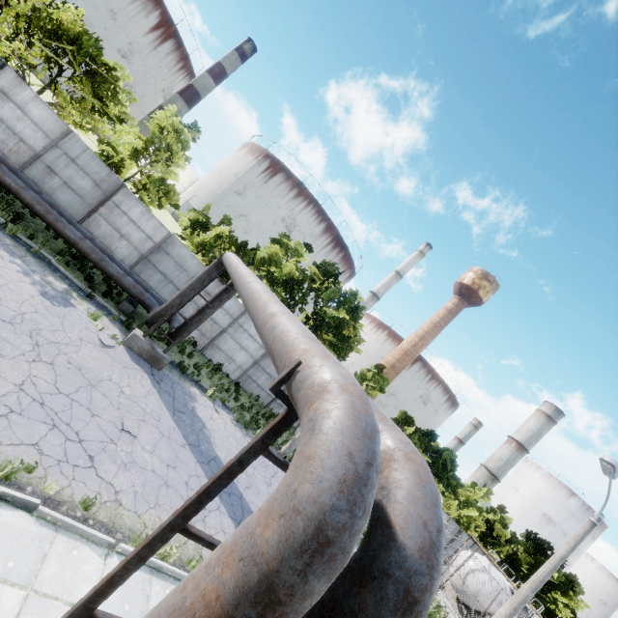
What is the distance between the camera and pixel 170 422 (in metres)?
10.4

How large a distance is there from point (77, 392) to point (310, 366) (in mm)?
8129

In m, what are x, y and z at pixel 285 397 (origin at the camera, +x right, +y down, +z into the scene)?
(-0.22, 0.80, 2.81)

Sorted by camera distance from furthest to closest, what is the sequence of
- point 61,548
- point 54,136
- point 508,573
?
point 508,573
point 54,136
point 61,548

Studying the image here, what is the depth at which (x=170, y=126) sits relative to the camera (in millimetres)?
16984

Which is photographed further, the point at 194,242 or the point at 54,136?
the point at 194,242

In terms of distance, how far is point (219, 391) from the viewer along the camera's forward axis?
49.9 ft

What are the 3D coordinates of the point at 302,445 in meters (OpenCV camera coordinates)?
(-0.04, 0.91, 2.05)

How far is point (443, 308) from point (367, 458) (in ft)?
234

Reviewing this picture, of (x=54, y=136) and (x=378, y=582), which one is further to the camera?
(x=54, y=136)

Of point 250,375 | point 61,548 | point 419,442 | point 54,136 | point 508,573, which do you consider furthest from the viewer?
point 508,573

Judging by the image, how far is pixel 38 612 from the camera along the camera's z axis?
14.1 ft

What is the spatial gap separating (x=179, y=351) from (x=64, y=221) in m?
7.19

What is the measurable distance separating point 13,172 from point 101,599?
50.8ft

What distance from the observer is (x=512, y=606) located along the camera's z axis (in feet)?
36.7

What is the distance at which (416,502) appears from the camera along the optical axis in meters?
2.42

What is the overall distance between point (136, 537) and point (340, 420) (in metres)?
6.54

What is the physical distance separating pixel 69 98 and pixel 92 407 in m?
18.2

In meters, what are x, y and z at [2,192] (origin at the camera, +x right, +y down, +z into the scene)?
(-12.68, -4.81, 12.78)

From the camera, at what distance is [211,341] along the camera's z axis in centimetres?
1819

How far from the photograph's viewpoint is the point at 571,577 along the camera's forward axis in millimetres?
30422

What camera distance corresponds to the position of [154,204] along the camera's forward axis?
56.7 feet
